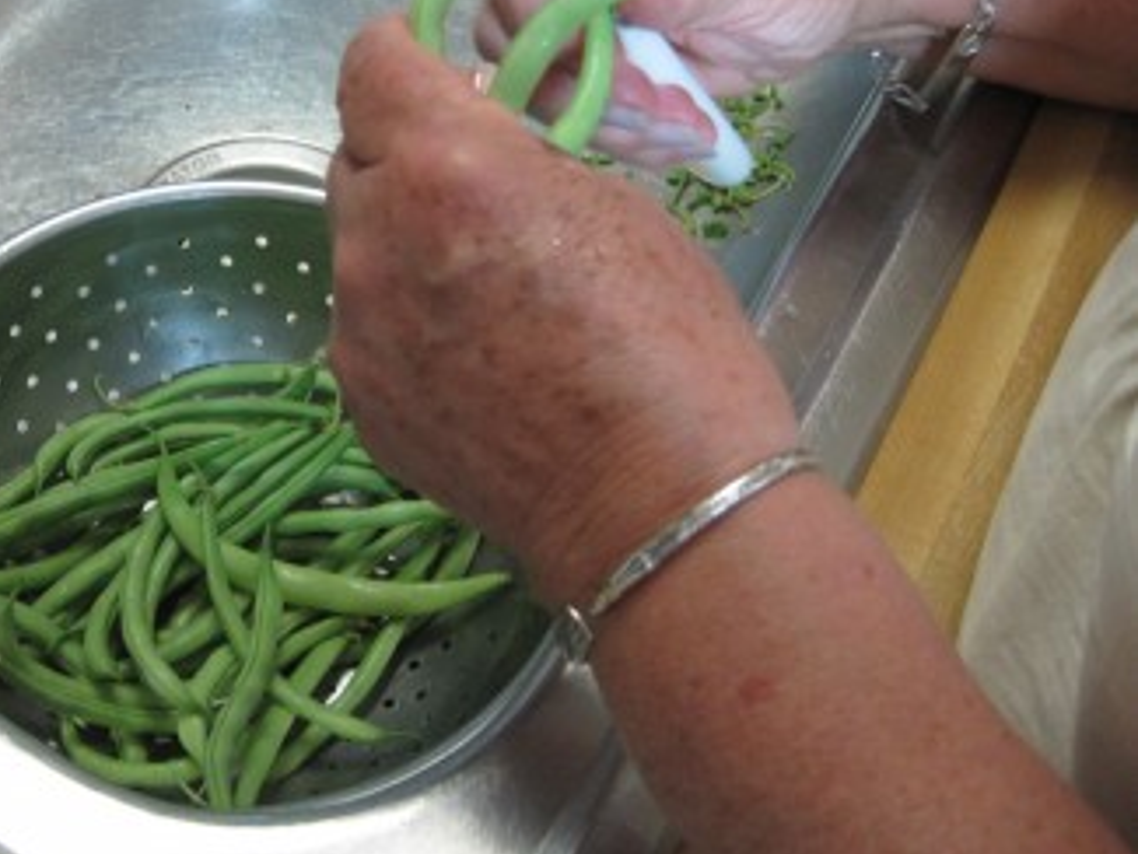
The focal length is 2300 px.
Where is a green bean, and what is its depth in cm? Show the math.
Location: (358, 586)
Edge pixels: (229, 572), (509, 582)
Span in pixels = √((509 − 229)² + (582 − 572)²) = 280 px
Actual span ≈ 8.9 cm
Depth = focal length × actual span / span in pixels = 2300 × 8.9 / 280 = 73.1 cm
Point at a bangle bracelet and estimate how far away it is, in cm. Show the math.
Location: (681, 540)
Edge pixels: (569, 628), (803, 449)
Span in pixels = √((803 − 569)² + (628 − 449)²) = 295 px
Actual span ≈ 7.1 cm
Depth = focal length × actual span / span in pixels = 2300 × 7.1 / 295 = 55.4 cm
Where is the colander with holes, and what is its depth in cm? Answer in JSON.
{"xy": [113, 351], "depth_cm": 84.7}
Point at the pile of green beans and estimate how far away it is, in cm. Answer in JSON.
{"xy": [194, 579], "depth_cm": 76.1}
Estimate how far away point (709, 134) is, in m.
0.657
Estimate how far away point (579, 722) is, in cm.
64.0
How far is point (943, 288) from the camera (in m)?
0.734
